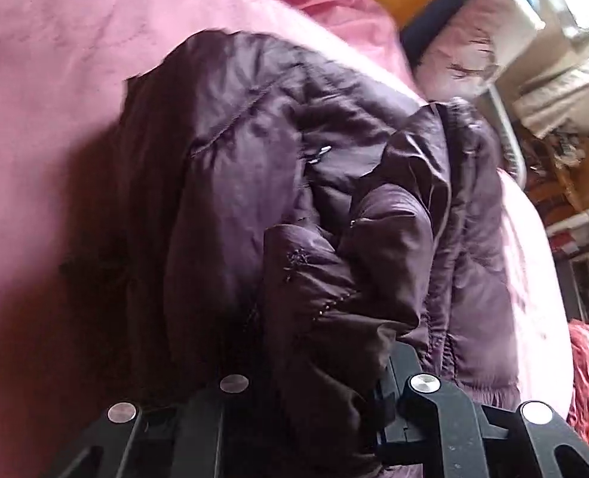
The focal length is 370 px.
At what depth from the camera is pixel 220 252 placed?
3.97 inches

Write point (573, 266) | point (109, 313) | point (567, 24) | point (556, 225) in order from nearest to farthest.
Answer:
point (109, 313) < point (567, 24) < point (556, 225) < point (573, 266)

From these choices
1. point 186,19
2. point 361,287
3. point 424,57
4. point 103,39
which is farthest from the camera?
point 424,57

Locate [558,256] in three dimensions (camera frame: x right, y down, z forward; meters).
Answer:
(2.106, 0.164, 2.410)

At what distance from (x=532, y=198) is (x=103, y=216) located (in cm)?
225.3

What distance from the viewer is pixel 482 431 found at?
6.4 centimetres

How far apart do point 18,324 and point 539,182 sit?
2.327 meters

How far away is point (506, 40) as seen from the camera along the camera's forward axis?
2.967 feet

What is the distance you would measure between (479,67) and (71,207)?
1.198 metres

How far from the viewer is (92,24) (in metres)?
0.205

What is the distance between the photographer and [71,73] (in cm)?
18.9

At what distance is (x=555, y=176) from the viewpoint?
172.4cm

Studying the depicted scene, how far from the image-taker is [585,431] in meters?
0.851

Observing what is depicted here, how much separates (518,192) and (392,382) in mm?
793

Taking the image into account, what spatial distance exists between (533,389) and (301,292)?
0.564m

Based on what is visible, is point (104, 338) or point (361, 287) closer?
point (361, 287)

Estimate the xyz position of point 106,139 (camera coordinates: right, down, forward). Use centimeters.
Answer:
(-11.4, -5.8, 19.5)

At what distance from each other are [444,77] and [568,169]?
1553mm

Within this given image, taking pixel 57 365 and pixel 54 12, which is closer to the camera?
pixel 57 365

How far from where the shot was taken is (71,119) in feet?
0.602

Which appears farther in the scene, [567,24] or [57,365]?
[567,24]

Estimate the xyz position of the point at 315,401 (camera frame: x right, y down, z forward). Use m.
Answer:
(0.004, 0.037, 0.079)

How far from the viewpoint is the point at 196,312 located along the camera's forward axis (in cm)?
10.0
